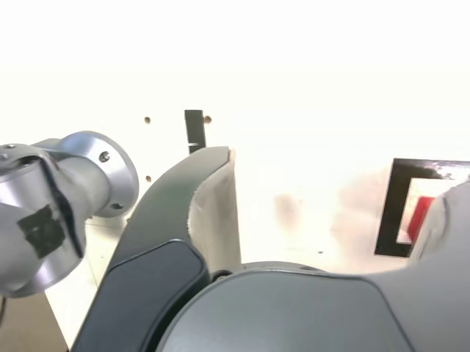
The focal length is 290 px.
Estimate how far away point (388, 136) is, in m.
0.243
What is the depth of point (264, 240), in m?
0.318
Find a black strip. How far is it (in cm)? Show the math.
Position in the image: (193, 116)
Edges: (186, 131), (204, 129)
Size in the image = sqrt((204 - 186)^2 + (131 - 129)^2) = 18 px
Physical size: about 1.8 cm
Depth = focal length * physical size / size in the image = 290 * 1.8 / 18 = 29.0 cm
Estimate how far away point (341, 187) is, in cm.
27.1
